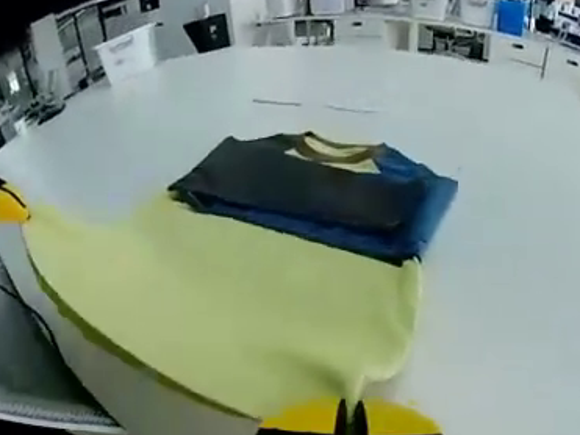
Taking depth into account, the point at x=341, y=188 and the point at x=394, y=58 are 28 inches apart.
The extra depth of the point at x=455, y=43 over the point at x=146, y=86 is 103 inches.
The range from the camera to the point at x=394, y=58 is 34 inches.
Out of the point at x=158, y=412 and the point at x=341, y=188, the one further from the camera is the point at x=341, y=188.
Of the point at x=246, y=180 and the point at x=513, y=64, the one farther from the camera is the point at x=513, y=64.
